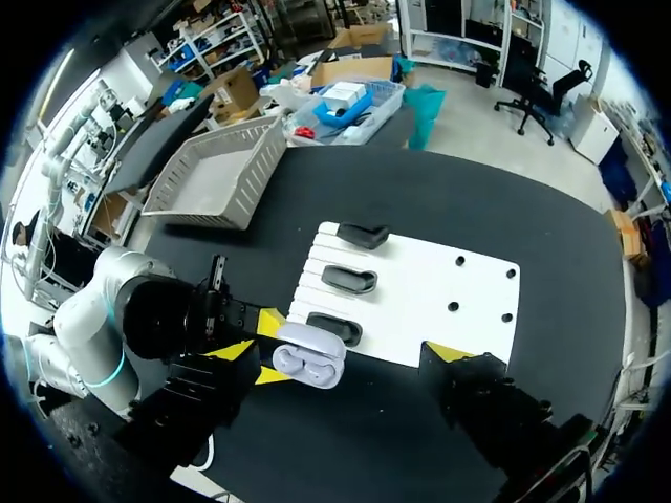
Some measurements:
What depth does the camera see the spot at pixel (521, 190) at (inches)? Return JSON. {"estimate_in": 11.0}
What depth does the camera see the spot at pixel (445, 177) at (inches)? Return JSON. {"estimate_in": 12.4}
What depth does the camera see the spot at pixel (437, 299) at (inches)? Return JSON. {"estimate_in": 9.8}
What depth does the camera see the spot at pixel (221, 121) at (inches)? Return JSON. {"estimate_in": 74.4}
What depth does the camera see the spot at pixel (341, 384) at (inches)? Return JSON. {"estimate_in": 9.7}
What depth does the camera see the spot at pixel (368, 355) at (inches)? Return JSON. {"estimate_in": 9.9}
